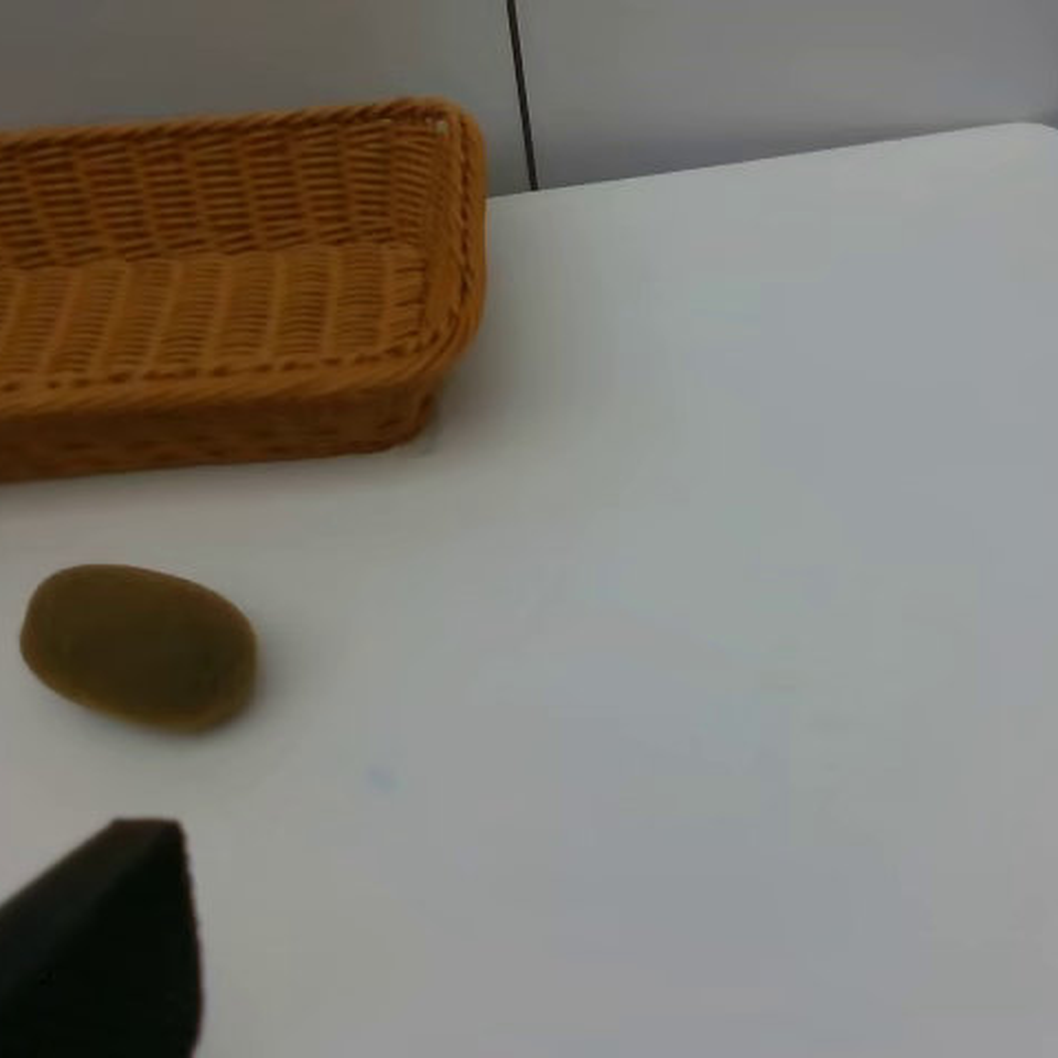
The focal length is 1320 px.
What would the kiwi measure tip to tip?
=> 7.6 centimeters.
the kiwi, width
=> 4.9 centimeters.
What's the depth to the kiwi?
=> 43.0 centimeters.
